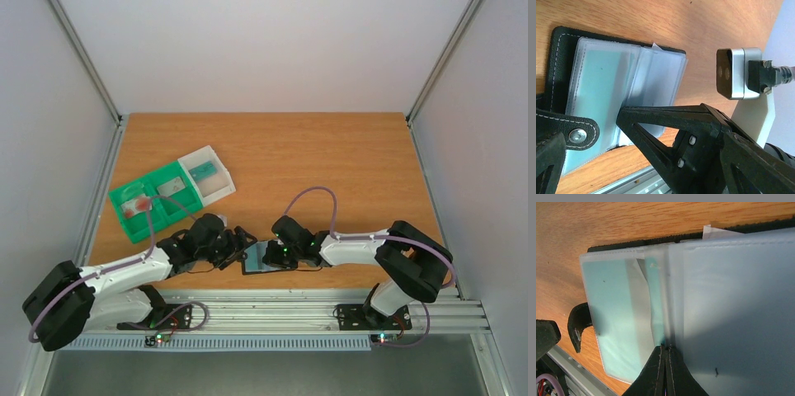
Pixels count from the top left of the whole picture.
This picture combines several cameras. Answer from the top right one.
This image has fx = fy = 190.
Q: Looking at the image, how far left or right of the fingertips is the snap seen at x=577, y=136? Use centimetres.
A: Close to 3.6 centimetres to the left.
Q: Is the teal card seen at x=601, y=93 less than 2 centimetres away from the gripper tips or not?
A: no
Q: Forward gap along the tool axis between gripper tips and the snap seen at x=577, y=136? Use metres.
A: 0.011 metres along the approach axis.
